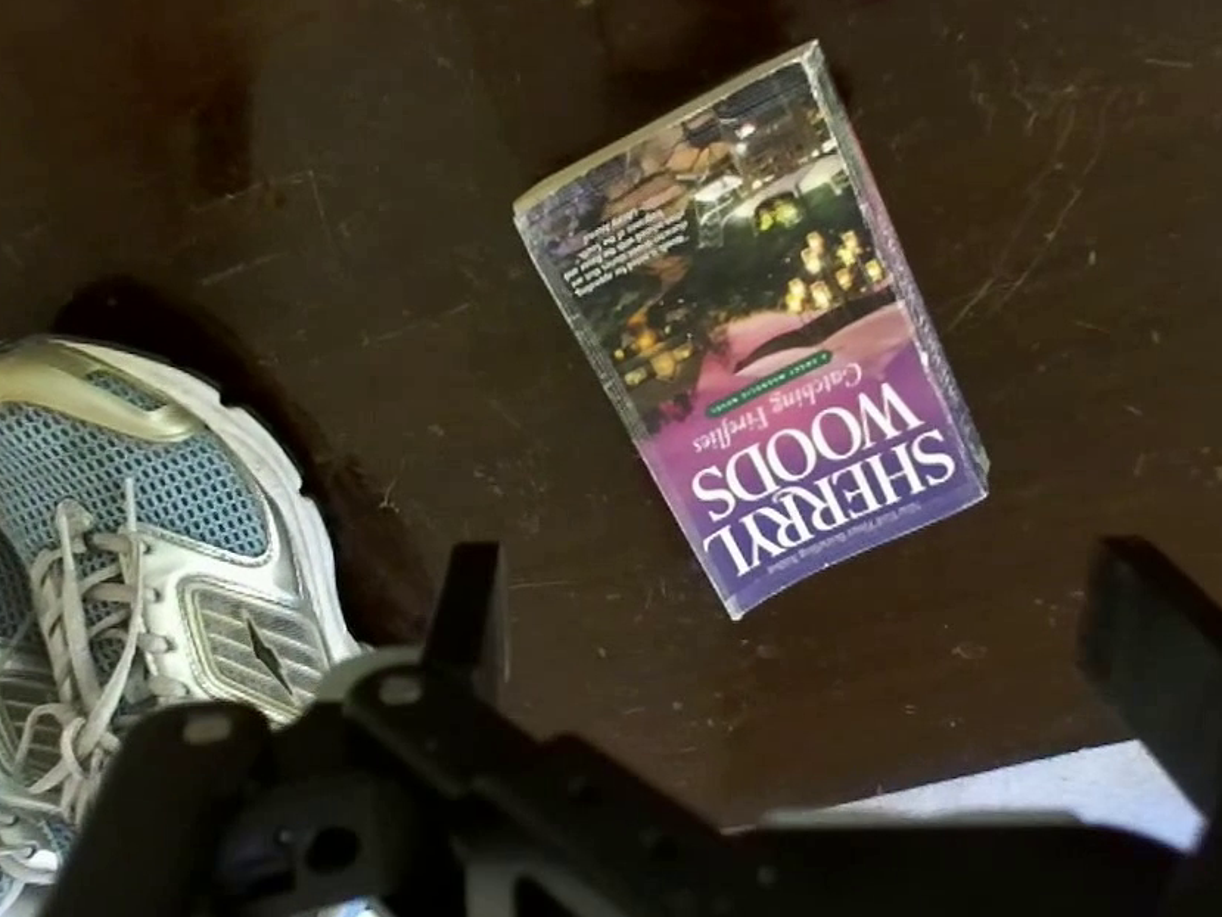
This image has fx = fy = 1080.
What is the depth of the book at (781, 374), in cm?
38.8
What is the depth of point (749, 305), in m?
0.36
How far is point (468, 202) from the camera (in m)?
0.39
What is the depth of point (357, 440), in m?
0.43
